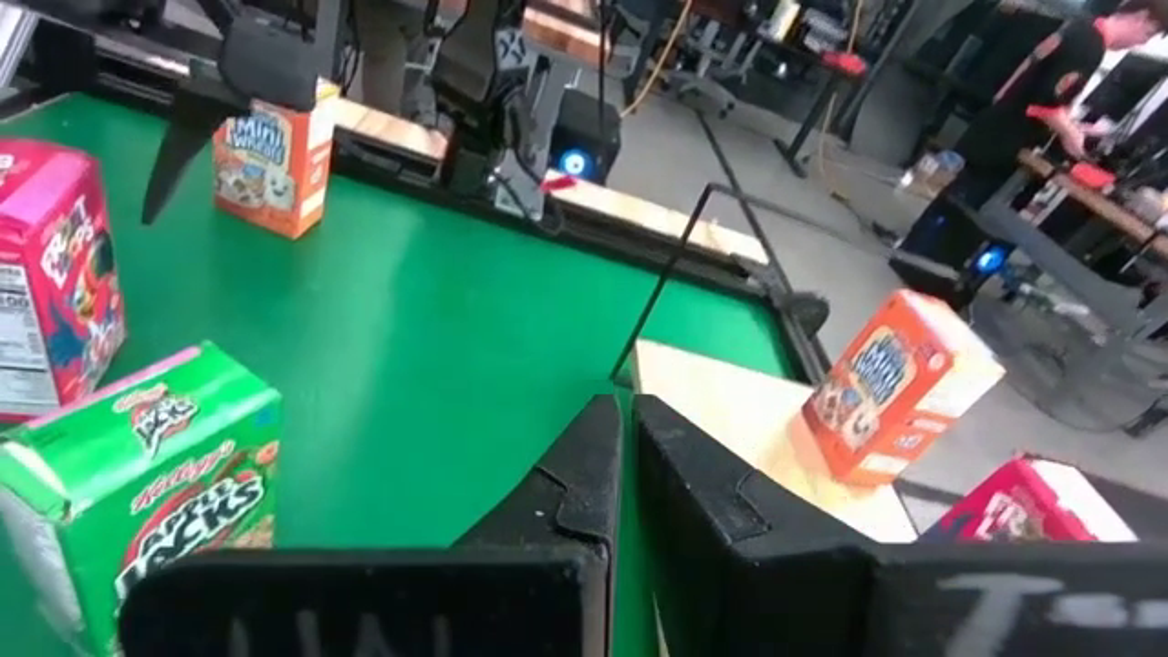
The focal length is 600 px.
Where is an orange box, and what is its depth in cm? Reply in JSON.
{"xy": [915, 373], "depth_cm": 36.9}
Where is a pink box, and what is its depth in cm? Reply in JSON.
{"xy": [62, 320], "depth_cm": 27.4}
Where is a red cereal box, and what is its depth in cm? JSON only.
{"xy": [1035, 502], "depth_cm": 27.2}
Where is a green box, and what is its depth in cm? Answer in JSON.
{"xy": [139, 471], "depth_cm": 18.1}
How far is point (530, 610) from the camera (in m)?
0.036
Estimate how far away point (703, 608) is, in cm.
6.8
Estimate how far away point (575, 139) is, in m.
1.958
